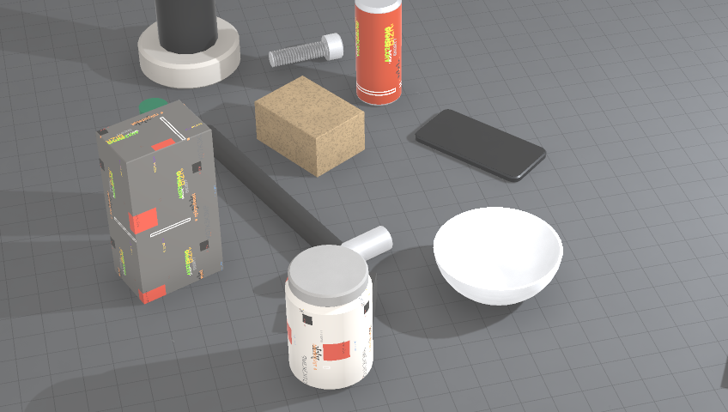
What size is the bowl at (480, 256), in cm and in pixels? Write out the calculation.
Actual size ≈ 12.6 cm
Opposite edges: (435, 256), (561, 256)
Apparent size = 561 − 435 = 126 px
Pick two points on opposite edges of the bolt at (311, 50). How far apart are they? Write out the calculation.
Actual size ≈ 9.0 cm
Opposite edges: (270, 59), (342, 44)
Apparent size = √((342 − 270)² + (59 − 44)²) = 74 px
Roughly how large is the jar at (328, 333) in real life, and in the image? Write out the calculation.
Actual size ≈ 13.6 cm
Opposite edges: (328, 245), (328, 388)
Apparent size = 388 − 245 = 143 px
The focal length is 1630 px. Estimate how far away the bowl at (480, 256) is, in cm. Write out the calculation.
Distance from the camera = focal length × actual size / apparent size = 1630 × 12.6 / 126 = 163.0 cm
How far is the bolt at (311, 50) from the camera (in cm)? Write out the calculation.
Distance from the camera = focal length × actual size / apparent size = 1630 × 9.0 / 74 = 198.2 cm
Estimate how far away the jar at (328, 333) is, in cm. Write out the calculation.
Distance from the camera = focal length × actual size / apparent size = 1630 × 13.6 / 143 = 155.0 cm
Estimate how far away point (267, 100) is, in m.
1.824
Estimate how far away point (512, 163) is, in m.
1.803
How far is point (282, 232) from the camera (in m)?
1.728
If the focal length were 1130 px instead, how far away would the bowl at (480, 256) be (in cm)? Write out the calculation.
Distance from the camera = focal length × actual size / apparent size = 1130 × 12.6 / 126 = 113.0 cm
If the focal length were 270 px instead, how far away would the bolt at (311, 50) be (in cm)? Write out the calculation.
Distance from the camera = focal length × actual size / apparent size = 270 × 9.0 / 74 = 32.8 cm
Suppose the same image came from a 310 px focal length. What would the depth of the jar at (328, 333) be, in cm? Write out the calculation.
Distance from the camera = focal length × actual size / apparent size = 310 × 13.6 / 143 = 29.5 cm
